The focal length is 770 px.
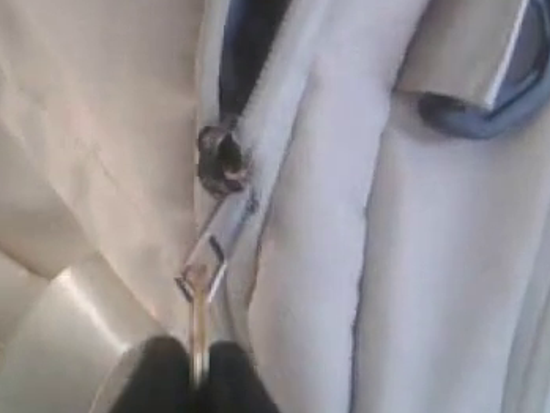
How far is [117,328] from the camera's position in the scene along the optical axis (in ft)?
0.79

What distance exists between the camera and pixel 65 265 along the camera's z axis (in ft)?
0.83

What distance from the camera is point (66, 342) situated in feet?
0.78

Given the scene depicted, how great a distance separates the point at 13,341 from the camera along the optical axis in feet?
0.80

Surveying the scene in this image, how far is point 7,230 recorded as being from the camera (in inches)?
9.99

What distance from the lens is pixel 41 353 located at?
24.0 centimetres

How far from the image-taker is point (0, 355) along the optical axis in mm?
270

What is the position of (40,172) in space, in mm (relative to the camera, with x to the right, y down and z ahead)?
(-78, -11, 251)

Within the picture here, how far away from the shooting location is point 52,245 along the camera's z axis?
0.25 meters

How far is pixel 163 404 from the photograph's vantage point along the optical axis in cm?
9.4

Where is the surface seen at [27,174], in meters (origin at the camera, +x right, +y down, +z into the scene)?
(-0.082, -0.011, 0.251)

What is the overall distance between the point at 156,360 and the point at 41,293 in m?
0.15

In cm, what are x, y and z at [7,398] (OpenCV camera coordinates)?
(-8.6, 6.2, 24.4)
